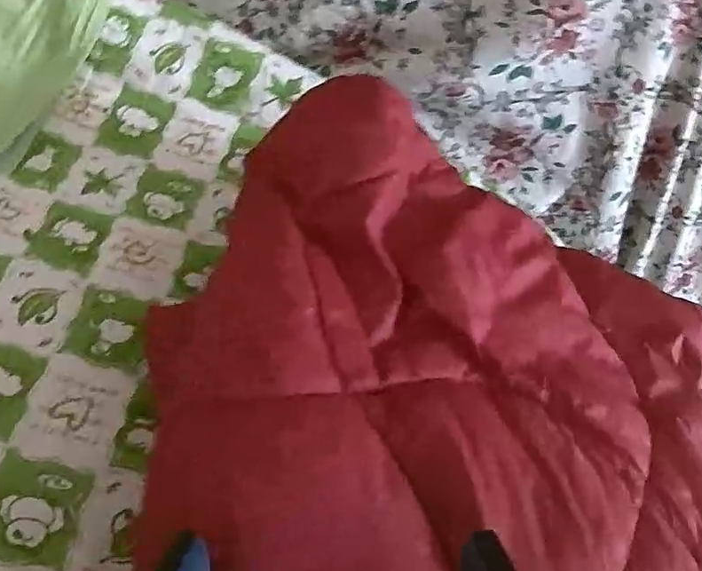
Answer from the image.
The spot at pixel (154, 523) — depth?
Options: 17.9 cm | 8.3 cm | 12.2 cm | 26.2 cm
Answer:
12.2 cm
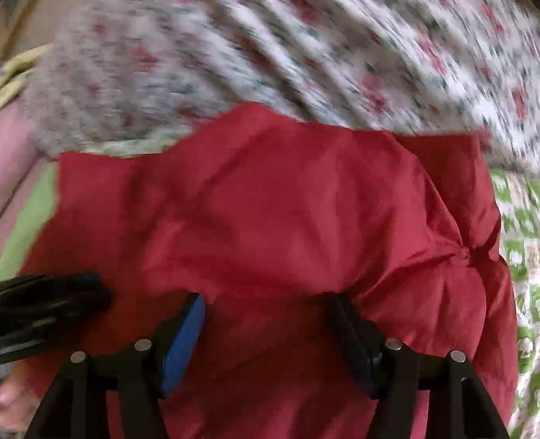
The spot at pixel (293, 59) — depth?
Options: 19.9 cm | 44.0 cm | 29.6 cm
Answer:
19.9 cm
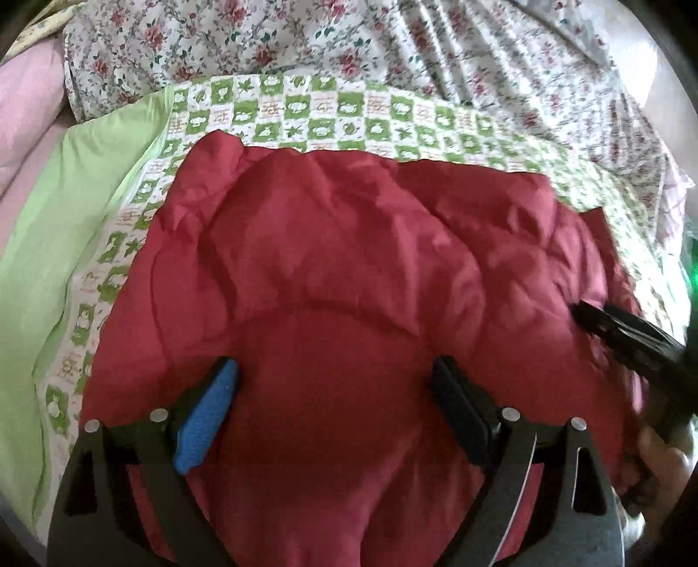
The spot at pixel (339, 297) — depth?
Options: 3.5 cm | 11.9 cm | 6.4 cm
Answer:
11.9 cm
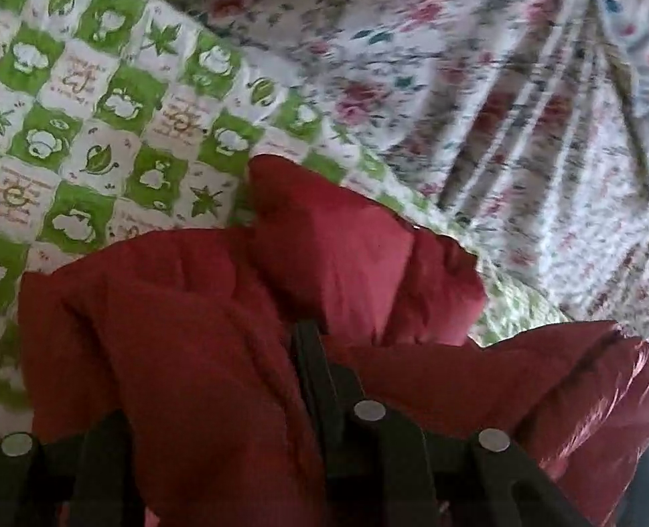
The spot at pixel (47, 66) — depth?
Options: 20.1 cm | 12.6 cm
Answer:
20.1 cm
